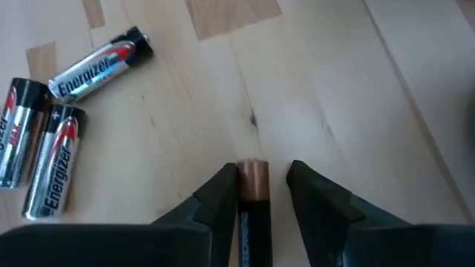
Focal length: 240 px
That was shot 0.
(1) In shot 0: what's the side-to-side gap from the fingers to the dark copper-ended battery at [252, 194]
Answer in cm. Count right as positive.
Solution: -0.6
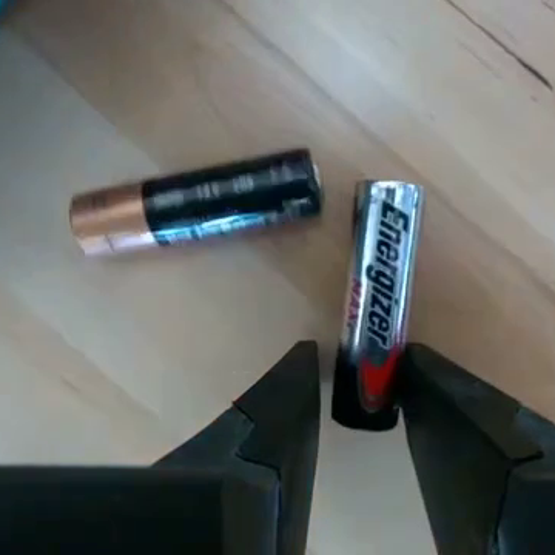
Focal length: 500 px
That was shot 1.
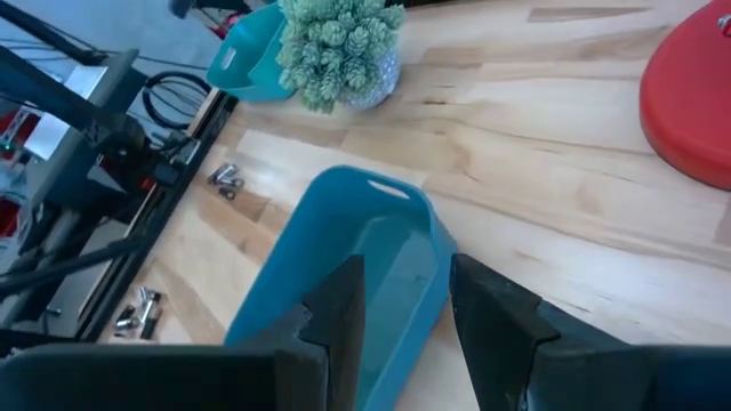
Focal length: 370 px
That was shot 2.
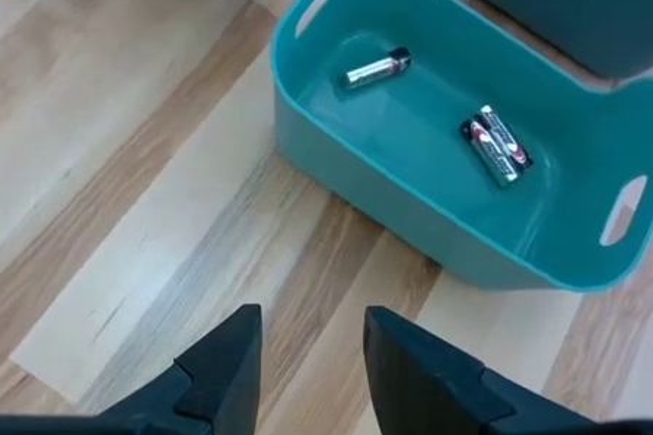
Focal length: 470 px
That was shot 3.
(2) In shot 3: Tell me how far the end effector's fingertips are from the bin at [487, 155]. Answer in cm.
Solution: 24.0
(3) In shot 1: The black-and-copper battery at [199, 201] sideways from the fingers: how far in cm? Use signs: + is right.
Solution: -3.3
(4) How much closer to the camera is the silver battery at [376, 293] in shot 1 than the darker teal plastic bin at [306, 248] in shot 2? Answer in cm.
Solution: 25.5
